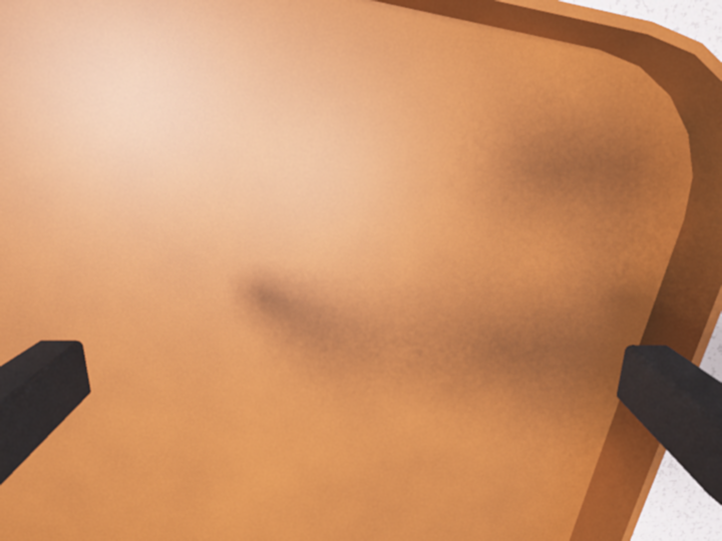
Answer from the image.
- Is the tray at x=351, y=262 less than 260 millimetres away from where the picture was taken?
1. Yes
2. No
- 1. Yes
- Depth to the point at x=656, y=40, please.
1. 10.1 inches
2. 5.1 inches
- 2. 5.1 inches
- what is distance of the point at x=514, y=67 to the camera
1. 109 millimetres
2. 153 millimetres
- 2. 153 millimetres
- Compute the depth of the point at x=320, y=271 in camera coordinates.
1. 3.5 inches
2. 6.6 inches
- 2. 6.6 inches
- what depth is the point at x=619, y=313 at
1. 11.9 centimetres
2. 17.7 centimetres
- 2. 17.7 centimetres
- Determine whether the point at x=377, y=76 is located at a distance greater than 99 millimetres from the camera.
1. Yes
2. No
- 1. Yes
